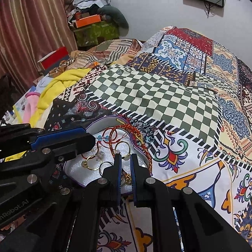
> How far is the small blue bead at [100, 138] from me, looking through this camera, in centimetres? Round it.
15
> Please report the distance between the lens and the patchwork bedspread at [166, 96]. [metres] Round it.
0.18
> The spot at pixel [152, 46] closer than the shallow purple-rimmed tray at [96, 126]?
No.
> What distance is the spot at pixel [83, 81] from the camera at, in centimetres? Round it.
27
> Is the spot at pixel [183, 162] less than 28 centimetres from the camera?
Yes.
